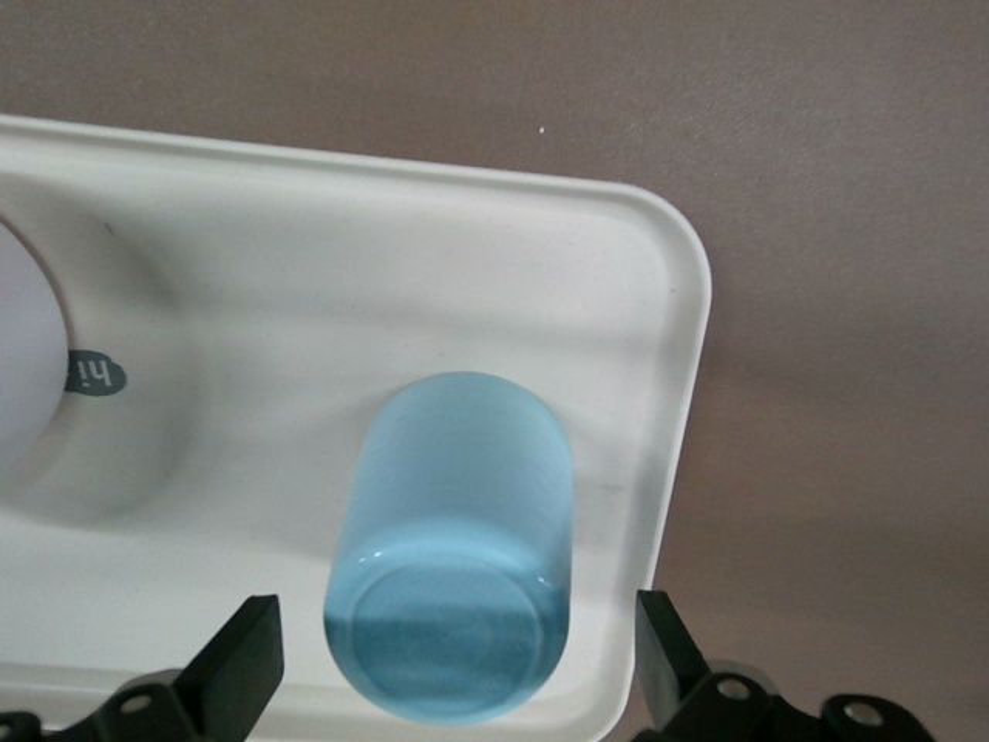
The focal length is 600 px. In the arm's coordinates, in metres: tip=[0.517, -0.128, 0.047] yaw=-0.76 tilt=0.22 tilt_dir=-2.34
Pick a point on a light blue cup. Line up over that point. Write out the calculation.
Light blue cup: at (448, 606)
Going straight down, the gripper lands at: (461, 604)
Error right in the image ≈ 0.001 m
Error up in the image ≈ 0.025 m
Image right, in the arm's axes = (cos(yaw), sin(yaw)) = (cos(-0.76), sin(-0.76)) = (0.725, -0.689)
Image up, in the arm's axes = (-sin(yaw), cos(yaw)) = (0.689, 0.725)
Move = error right × image right + error up × image up = 0.001 × (0.725, -0.689) + 0.025 × (0.689, 0.725) = (0.018, 0.017) m
Target = tip + move = (0.517, -0.128) + (0.018, 0.017) = (0.535, -0.111) m
Distance to move = √(0.018² + 0.017²) = 0.025 m
Already lined up (within 0.02 m)? 0.025 ≥ 0.02, so no
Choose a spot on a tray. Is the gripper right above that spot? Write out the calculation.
Tray: at (258, 292)
Going straight down, the gripper lands at: (461, 604)
Error right in the image ≈ -0.064 m
Error up in the image ≈ 0.079 m
Image right, in the arm's axes = (cos(yaw), sin(yaw)) = (cos(-0.76), sin(-0.76)) = (0.725, -0.689)
Image up, in the arm's axes = (-sin(yaw), cos(yaw)) = (0.689, 0.725)
Move = error right × image right + error up × image up = -0.064 × (0.725, -0.689) + 0.079 × (0.689, 0.725) = (0.008, 0.101) m
Target = tip + move = (0.517, -0.128) + (0.008, 0.101) = (0.525, -0.027) m
Distance to move = √(0.008² + 0.101²) = 0.101 m
Lined up (within 0.02 m)? 0.101 ≥ 0.02, so no
